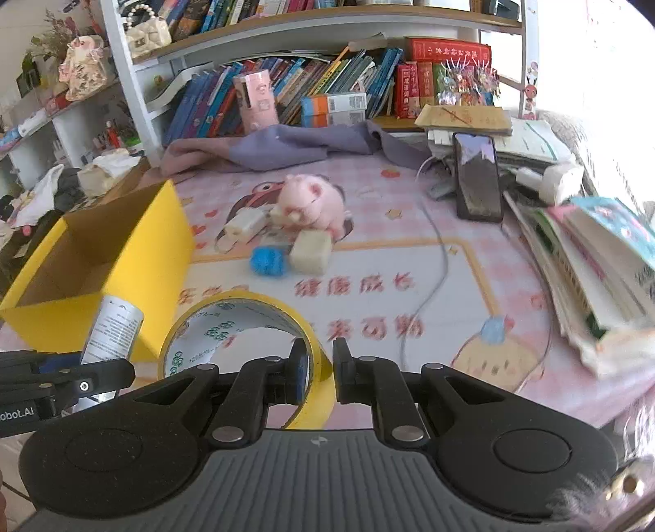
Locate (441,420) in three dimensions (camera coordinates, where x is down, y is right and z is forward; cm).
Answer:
(3.7, 3.1, 6.5)

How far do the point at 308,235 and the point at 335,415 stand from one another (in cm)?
21.7

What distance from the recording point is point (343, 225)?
1.348ft

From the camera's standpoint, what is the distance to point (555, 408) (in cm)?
20.4

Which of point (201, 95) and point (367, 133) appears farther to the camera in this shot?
point (201, 95)

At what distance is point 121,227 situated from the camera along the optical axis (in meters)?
0.40

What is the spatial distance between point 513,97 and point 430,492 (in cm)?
82.4

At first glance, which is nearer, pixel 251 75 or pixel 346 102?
pixel 251 75

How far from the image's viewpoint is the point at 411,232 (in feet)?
1.33

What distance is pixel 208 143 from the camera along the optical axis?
59.1 centimetres

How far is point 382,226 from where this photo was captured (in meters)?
0.42

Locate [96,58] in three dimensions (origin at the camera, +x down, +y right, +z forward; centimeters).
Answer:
(-54.5, -56.0, 47.2)

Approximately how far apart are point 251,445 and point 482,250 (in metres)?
0.39

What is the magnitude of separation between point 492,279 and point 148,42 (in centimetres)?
82.7

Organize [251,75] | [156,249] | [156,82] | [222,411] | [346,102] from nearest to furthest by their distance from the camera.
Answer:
[222,411]
[156,249]
[251,75]
[346,102]
[156,82]

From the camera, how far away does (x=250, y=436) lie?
5.5 centimetres

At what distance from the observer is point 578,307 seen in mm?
258

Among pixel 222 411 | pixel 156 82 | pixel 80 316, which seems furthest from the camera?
pixel 156 82

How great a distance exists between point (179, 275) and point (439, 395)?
0.38 metres

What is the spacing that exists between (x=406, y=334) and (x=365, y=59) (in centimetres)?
62.0

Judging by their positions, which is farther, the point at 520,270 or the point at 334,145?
the point at 334,145

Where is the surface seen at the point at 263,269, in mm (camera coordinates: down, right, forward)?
(-5, -66, 369)

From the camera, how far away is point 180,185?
0.62 meters
